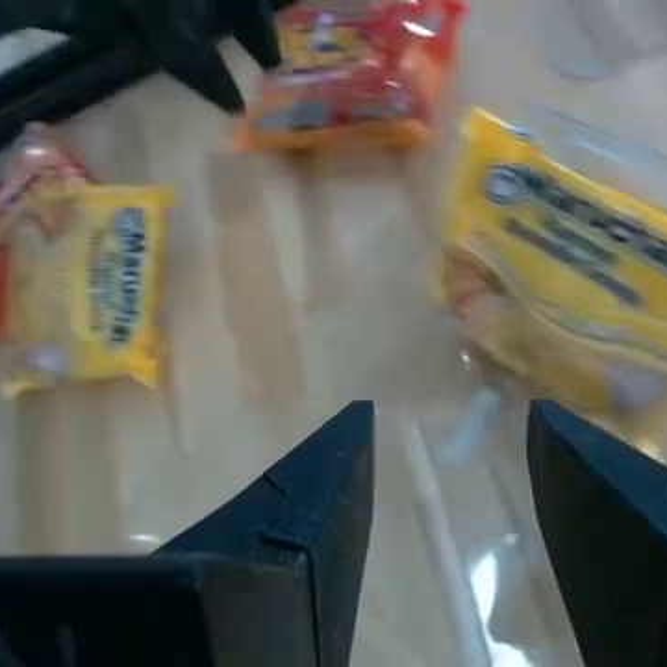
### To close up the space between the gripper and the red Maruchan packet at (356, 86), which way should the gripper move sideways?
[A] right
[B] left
B

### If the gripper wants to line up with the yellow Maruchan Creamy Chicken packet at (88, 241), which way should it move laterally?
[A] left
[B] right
A

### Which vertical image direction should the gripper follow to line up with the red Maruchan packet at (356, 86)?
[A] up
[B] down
A

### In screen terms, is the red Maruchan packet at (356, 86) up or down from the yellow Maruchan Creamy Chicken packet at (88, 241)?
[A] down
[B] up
B

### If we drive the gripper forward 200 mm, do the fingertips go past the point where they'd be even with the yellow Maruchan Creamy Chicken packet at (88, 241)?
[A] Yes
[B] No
B

